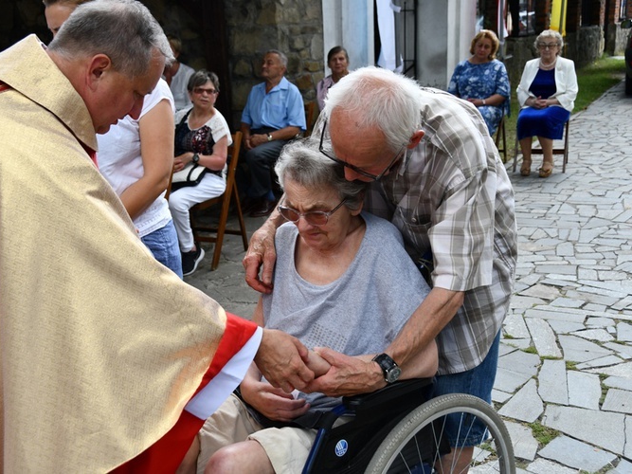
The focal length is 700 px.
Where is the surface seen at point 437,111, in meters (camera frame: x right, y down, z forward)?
(0.35, -0.36, 2.00)

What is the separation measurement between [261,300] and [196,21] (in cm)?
540

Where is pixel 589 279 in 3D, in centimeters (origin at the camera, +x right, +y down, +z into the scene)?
(190, 29, 486)

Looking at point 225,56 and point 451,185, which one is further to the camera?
point 225,56

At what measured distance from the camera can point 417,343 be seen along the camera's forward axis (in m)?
1.92

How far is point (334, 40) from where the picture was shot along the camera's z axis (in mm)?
7550

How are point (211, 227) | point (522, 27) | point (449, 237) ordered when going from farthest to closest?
point (522, 27), point (211, 227), point (449, 237)

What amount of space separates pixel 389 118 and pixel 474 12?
995 centimetres

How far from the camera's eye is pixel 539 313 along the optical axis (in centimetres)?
433

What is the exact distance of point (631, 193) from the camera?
6974 millimetres

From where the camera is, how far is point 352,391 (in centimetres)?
190

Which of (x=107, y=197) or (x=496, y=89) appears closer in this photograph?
(x=107, y=197)

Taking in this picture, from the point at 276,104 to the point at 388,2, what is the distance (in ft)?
9.53

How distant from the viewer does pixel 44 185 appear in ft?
4.22

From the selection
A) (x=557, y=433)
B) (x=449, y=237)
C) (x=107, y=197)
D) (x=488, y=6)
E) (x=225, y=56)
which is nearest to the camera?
(x=107, y=197)

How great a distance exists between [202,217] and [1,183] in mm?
5479

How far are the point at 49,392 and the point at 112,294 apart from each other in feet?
0.68

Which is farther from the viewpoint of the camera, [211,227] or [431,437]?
[211,227]

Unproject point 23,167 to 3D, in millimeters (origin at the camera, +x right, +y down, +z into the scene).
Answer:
(-533, -127, 1280)

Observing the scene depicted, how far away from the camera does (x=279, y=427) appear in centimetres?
207

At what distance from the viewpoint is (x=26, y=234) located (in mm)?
1263

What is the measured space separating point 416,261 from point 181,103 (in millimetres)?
4776

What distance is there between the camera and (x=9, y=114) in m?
1.33
